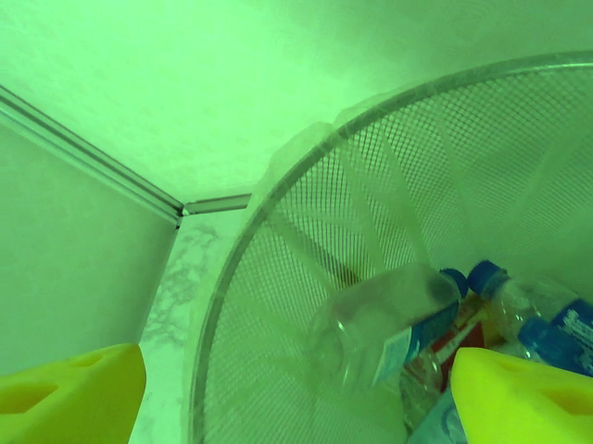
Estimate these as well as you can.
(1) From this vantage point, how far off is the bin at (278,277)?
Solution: 22.6 centimetres
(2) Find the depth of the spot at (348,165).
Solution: 21.3 centimetres
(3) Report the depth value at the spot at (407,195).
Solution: 24.2 centimetres
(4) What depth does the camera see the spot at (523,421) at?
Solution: 6.5 centimetres
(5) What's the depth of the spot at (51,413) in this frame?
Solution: 6.1 centimetres
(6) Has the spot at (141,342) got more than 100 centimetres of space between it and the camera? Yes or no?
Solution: No
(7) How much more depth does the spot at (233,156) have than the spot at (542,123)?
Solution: 41.4 centimetres
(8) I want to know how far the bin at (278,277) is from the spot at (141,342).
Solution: 53.3 centimetres
